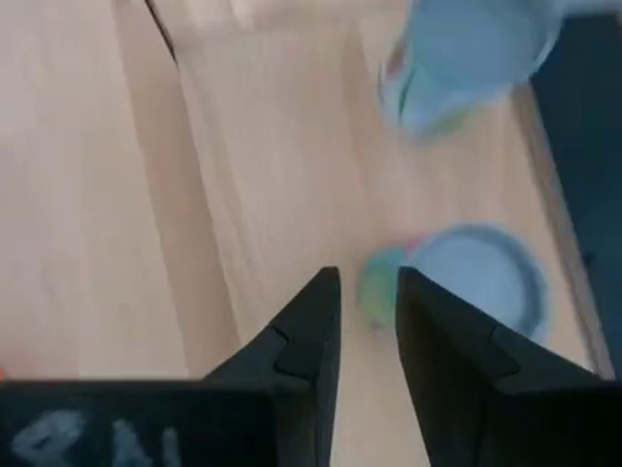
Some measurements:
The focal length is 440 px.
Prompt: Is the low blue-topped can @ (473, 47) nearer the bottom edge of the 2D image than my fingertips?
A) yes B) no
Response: B

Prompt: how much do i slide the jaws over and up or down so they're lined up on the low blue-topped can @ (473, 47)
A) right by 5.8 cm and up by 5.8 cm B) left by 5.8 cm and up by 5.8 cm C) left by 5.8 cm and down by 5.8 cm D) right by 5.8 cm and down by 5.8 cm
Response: A

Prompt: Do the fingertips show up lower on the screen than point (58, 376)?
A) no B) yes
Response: A

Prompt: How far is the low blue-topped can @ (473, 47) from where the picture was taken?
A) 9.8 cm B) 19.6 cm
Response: B

